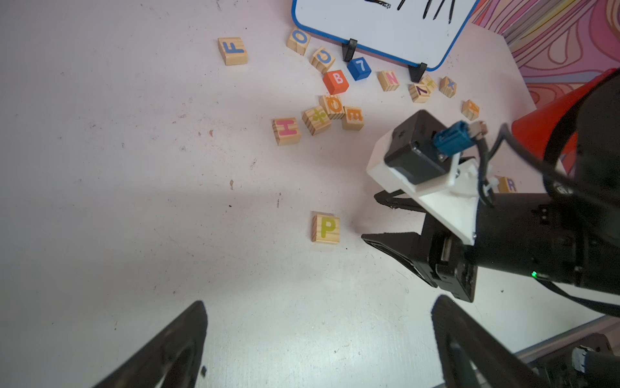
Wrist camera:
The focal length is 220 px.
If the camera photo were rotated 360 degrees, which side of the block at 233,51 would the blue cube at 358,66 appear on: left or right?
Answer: right
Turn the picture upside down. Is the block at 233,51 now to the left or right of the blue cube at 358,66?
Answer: right
